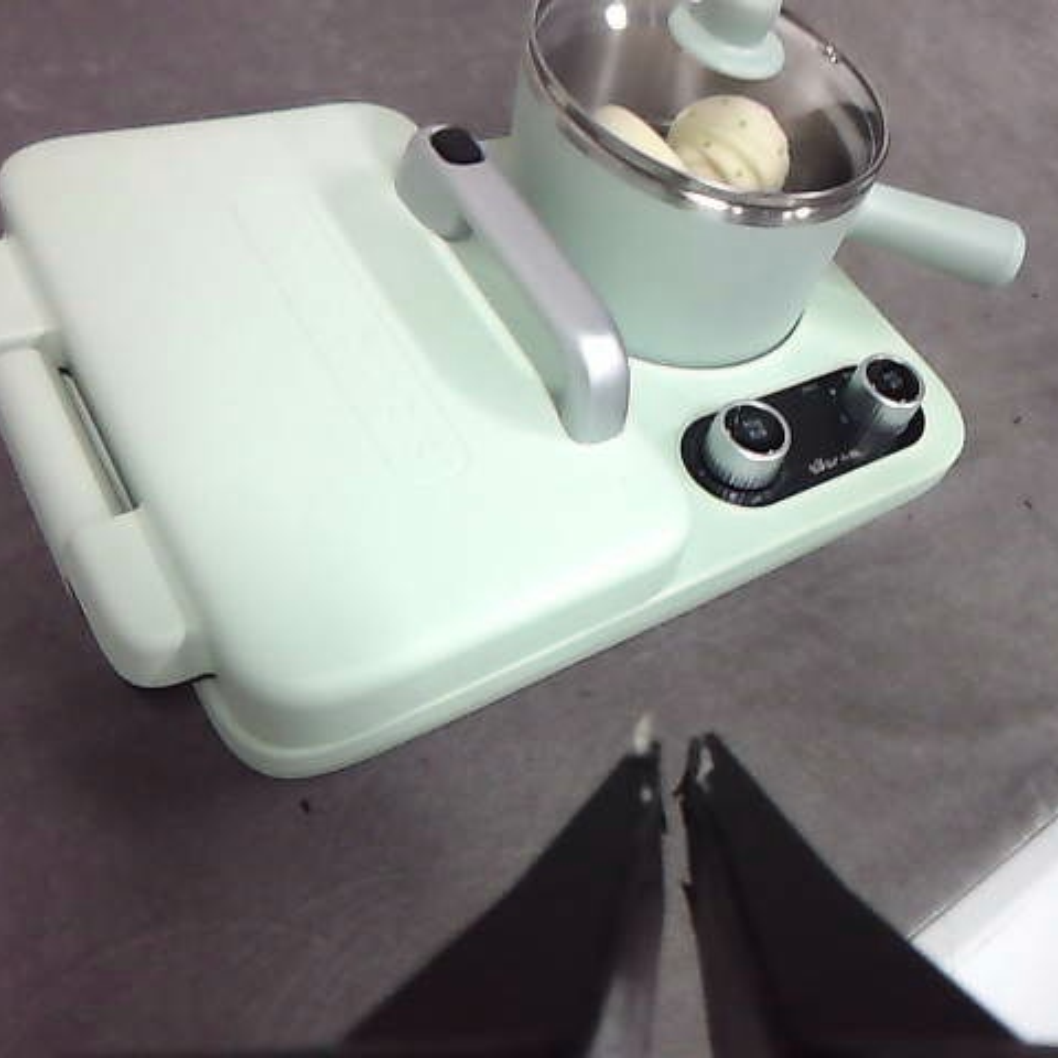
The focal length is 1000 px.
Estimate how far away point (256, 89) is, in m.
0.552
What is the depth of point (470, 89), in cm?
61.0
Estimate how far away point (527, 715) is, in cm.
39.0
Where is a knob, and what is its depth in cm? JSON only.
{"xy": [746, 439], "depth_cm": 40.8}
